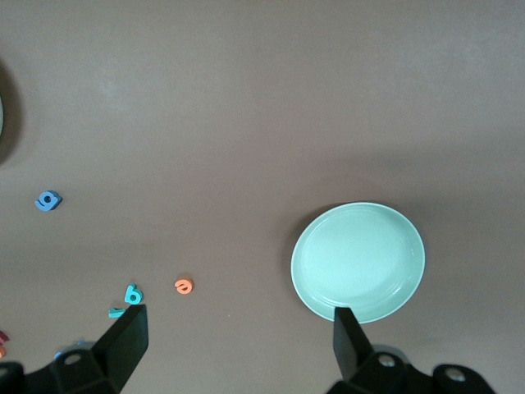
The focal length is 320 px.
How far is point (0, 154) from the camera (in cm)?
45.4
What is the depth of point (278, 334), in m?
0.53
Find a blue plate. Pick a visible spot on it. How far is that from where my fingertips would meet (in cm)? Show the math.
Where the fingertips would meet: at (243, 313), depth ≈ 16.4 cm
Blue plate: at (358, 258), depth ≈ 48.8 cm
Ahead = object depth - fingertip depth = 48.8 - 16.4 = 32.4 cm
Right of the fingertips ≈ 15.5 cm
Down from the fingertips ≈ 3.2 cm
Distance = sqrt(ahead^2 + right^2 + down^2) = sqrt(32.4^2 + 15.5^2 + 3.2^2) = 36.1 cm
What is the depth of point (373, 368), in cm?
10.1
